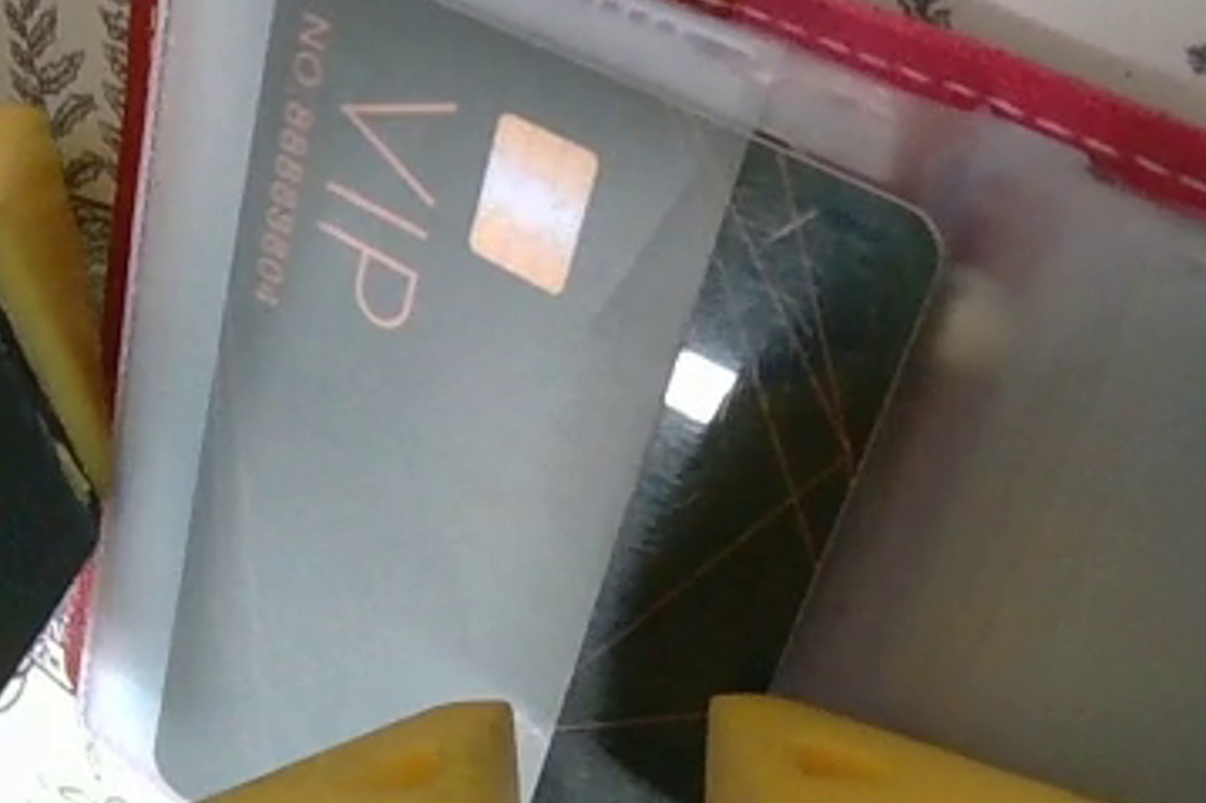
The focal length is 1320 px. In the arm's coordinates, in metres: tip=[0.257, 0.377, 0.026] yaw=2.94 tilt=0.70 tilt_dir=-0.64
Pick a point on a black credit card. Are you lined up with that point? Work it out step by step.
Black credit card: at (488, 391)
Where the gripper would land, going straight down: (644, 735)
Offset right in the picture ≈ -0.013 m
Offset up in the picture ≈ 0.025 m
Picture right, in the arm's axes = (cos(yaw), sin(yaw)) = (cos(2.94), sin(2.94)) = (-0.980, 0.200)
Picture up, in the arm's axes = (-sin(yaw), cos(yaw)) = (-0.200, -0.980)
Move = offset right × picture right + offset up × picture up = -0.013 × (-0.980, 0.200) + 0.025 × (-0.200, -0.980) = (0.008, -0.027) m
Goal = tip + move = (0.257, 0.377) + (0.008, -0.027) = (0.265, 0.350) m
Length of the move = √(0.008² + (-0.027)²) = 0.028 m
Lined up (within 0.02 m)? 0.028 ≥ 0.02, so no
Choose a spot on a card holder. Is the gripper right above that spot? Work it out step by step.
Card holder: at (922, 41)
Where the gripper would land, going straight down: (644, 735)
Offset right in the picture ≈ 0.019 m
Offset up in the picture ≈ 0.050 m
Picture right, in the arm's axes = (cos(yaw), sin(yaw)) = (cos(2.94), sin(2.94)) = (-0.980, 0.200)
Picture up, in the arm's axes = (-sin(yaw), cos(yaw)) = (-0.200, -0.980)
Move = offset right × picture right + offset up × picture up = 0.019 × (-0.980, 0.200) + 0.050 × (-0.200, -0.980) = (-0.029, -0.045) m
Goal = tip + move = (0.257, 0.377) + (-0.029, -0.045) = (0.228, 0.332) m
Length of the move = √((-0.029)² + (-0.045)²) = 0.054 m
Lined up (within 0.02 m)? 0.054 ≥ 0.02, so no
